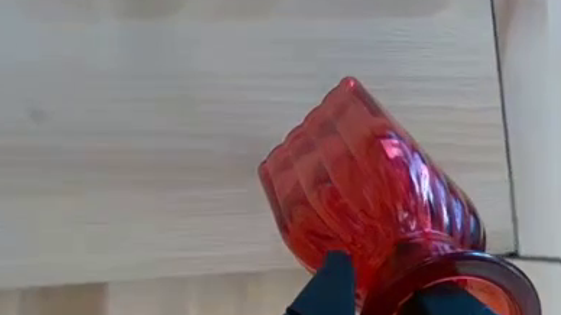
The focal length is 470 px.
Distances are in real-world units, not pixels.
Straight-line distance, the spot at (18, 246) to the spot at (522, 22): 0.317 m.
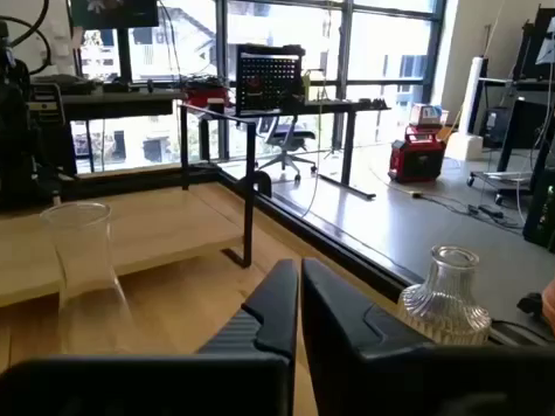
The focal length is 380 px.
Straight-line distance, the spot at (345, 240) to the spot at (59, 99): 0.443 m.
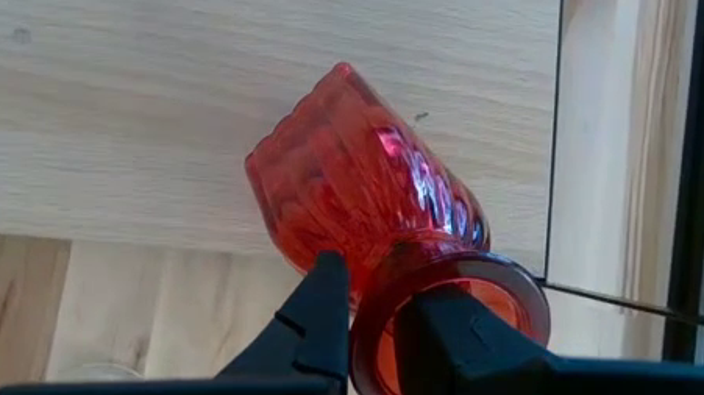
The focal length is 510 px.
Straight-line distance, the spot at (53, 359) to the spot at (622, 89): 0.337 m.
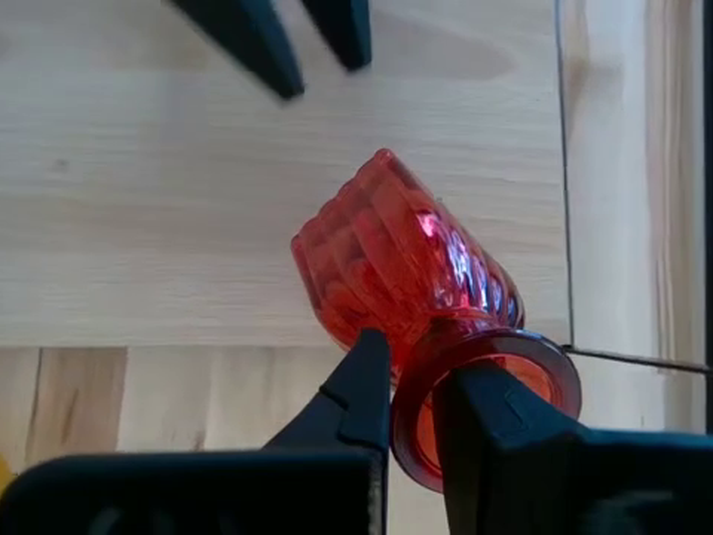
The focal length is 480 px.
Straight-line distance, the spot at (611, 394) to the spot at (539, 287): 0.095 m.
